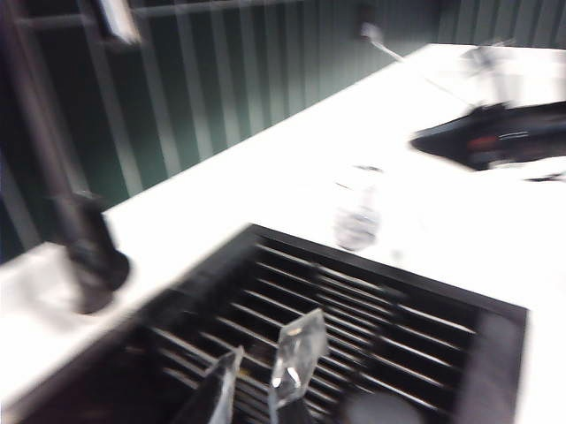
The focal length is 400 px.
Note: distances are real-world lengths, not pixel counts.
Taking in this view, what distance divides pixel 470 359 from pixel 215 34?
22.98 inches

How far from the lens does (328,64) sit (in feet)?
3.295

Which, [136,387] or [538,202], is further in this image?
[538,202]

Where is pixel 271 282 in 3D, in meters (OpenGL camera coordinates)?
(-0.028, -0.103, -0.597)

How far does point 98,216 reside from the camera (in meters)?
0.373

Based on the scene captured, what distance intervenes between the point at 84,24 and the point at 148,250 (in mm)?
294

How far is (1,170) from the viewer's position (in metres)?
0.426

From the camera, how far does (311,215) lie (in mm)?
651

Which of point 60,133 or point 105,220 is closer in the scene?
point 105,220

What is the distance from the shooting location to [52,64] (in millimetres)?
449

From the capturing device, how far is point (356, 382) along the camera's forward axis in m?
0.450

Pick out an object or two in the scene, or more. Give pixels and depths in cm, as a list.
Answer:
- faucet (89, 256): 40.9 cm
- mug (358, 216): 63.6 cm

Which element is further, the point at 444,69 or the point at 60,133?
the point at 444,69

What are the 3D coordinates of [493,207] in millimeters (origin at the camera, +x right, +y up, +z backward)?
(329, 10, -656)

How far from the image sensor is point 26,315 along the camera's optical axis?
45.7cm

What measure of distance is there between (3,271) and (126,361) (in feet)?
0.561

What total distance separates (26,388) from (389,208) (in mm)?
530

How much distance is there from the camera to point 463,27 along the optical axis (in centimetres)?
171.5
